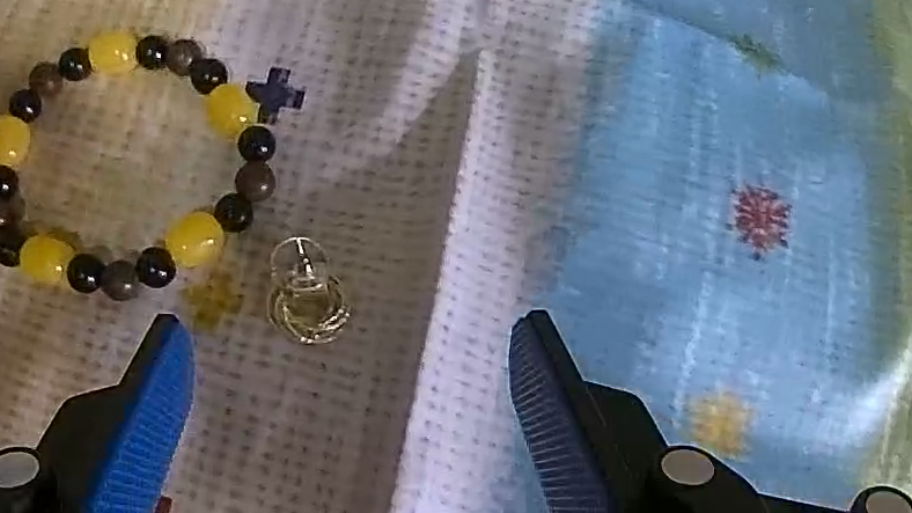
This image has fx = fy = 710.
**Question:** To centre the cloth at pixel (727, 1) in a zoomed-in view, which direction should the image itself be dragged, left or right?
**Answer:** left

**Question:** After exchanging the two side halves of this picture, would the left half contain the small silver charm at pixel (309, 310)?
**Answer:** no

